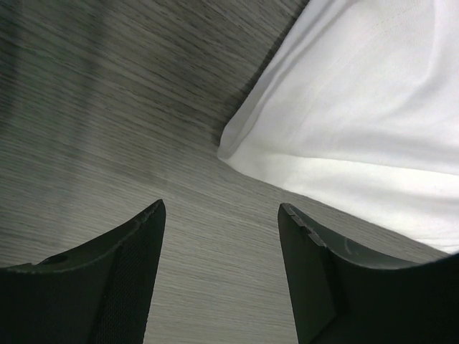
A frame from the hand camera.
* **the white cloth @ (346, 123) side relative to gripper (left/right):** Right.
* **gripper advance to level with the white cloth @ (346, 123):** 4 centimeters.
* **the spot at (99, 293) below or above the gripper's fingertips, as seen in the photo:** Below.
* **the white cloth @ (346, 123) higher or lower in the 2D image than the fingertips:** Higher.
